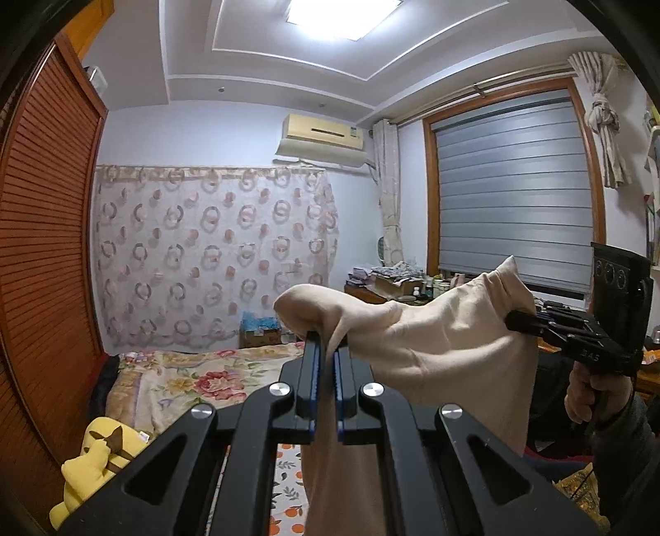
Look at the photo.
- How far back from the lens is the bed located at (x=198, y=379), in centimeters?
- Roughly 110.6 cm
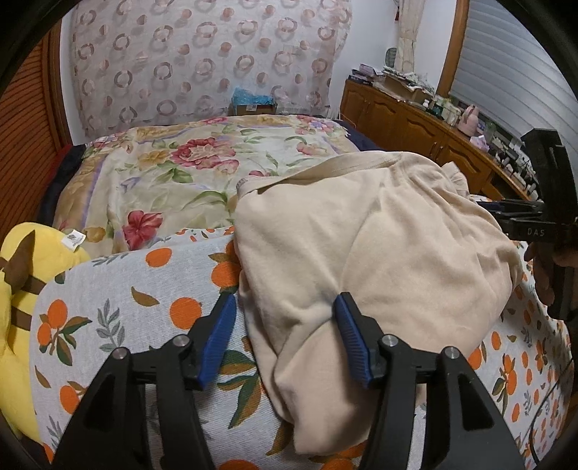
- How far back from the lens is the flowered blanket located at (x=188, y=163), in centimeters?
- Roughly 71.0 cm
